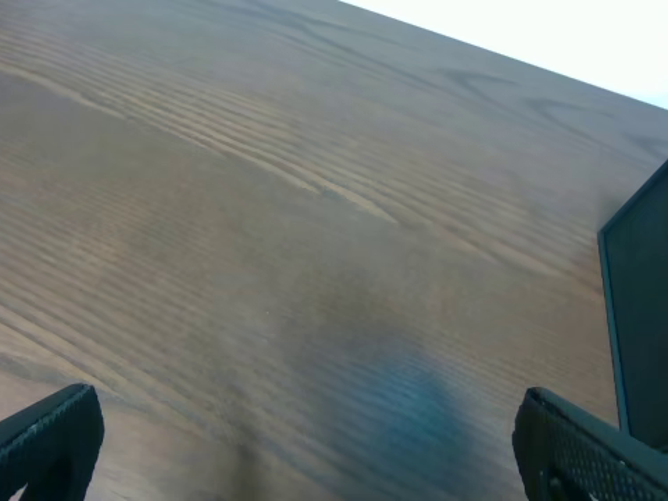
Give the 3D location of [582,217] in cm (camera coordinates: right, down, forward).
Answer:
(19.6, -2.6, 37.0)

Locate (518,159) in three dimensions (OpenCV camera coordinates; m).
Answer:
(0.161, -0.080, 0.406)

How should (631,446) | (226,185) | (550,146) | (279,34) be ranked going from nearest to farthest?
(631,446), (226,185), (550,146), (279,34)

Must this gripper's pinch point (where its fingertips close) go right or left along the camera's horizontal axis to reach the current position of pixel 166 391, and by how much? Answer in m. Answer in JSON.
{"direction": "left", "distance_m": 0.074}

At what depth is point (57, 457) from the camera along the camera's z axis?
77mm

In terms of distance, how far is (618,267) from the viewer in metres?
0.32

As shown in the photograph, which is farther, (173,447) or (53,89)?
(53,89)

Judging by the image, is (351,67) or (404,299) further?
(351,67)

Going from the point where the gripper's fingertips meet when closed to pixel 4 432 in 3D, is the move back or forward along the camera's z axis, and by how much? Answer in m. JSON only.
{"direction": "back", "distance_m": 0.028}

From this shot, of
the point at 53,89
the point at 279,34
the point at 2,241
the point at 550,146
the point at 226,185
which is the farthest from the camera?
the point at 279,34

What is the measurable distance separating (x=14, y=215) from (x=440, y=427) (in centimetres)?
27.1

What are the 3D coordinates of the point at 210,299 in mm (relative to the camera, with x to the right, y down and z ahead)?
(-69, 28, 250)

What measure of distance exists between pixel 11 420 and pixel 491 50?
1.978 ft

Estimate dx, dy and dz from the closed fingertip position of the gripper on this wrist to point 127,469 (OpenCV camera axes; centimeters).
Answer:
(-8.2, 6.1, 9.3)

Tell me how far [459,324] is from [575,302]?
0.09 metres

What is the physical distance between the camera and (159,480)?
0.616 feet

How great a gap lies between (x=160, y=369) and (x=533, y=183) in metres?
0.33

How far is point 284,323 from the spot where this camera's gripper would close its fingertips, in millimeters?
157

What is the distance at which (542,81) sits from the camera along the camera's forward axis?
0.52m

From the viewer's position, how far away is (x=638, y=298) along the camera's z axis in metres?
0.29

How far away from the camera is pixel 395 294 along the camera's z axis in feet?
0.92

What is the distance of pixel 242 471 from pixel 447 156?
292 mm

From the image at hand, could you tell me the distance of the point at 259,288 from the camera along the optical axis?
10.30 inches

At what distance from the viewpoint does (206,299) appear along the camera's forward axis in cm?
24.9

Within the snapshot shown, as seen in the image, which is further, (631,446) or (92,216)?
(92,216)

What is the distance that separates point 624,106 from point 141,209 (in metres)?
0.53

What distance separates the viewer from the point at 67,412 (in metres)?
0.08
